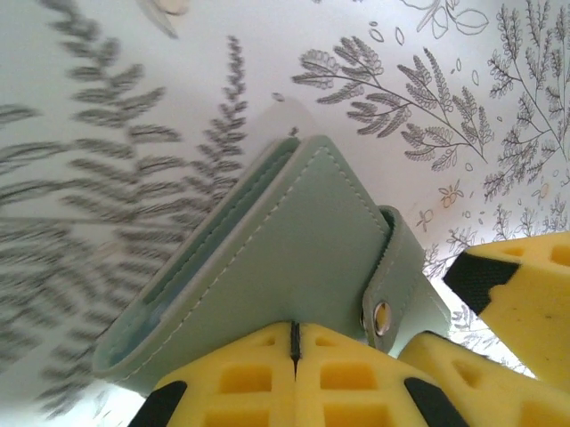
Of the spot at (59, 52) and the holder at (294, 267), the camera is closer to the spot at (59, 52).
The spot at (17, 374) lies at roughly 3.0 inches from the camera.
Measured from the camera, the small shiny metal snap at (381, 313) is 4.0 inches away.
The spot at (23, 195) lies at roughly 2.7 inches from the camera.
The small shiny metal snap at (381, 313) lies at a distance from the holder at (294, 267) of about 1.3 inches.
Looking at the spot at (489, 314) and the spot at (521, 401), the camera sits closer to the spot at (521, 401).
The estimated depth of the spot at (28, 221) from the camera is 2.8 inches.
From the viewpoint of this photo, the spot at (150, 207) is 3.2 inches away.
